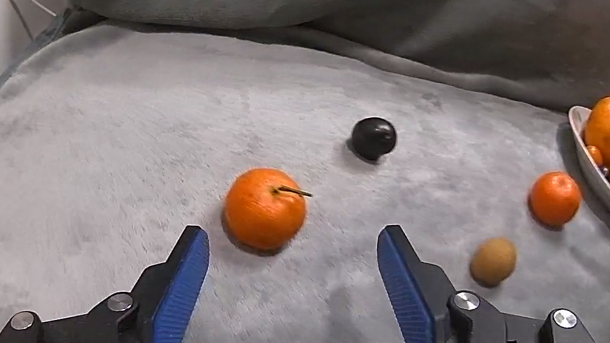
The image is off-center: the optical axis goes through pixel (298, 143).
### Suppose the camera sits at the origin with axes x right, y down, z forward. Where, in cm, is the stemmed tangerine?
(-1.2, 2.8, 14.6)

### Give the 3D coordinates of the dark plum relative to the camera origin, in cm, with the axis convention x right, y down, z forward.
(4.7, -0.2, 20.3)

